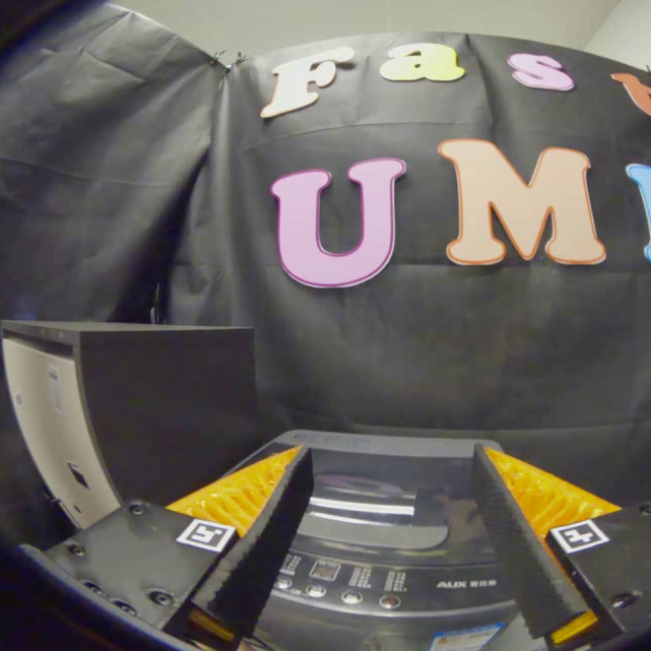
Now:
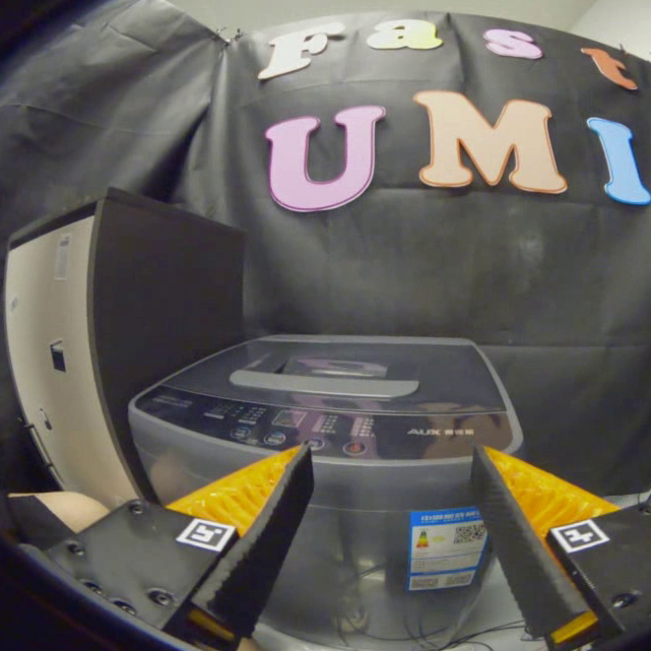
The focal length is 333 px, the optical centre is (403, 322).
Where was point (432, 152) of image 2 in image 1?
[460, 221]
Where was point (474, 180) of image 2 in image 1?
[508, 254]
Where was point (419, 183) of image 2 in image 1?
[446, 260]
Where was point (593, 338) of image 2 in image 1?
[622, 416]
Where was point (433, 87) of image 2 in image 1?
[458, 134]
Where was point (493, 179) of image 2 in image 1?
[528, 252]
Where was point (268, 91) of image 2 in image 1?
[272, 134]
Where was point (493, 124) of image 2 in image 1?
[527, 181]
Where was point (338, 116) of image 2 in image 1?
[352, 171]
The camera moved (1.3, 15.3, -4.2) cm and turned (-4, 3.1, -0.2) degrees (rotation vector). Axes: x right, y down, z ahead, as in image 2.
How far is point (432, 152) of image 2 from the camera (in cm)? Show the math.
Match in image 1: (460, 221)
Lens distortion: too large to triangulate
Depth by eye ≈ 61.8 cm
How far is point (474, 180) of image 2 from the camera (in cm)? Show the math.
Match in image 1: (508, 254)
Lens distortion: too large to triangulate
Depth by eye ≈ 63.4 cm
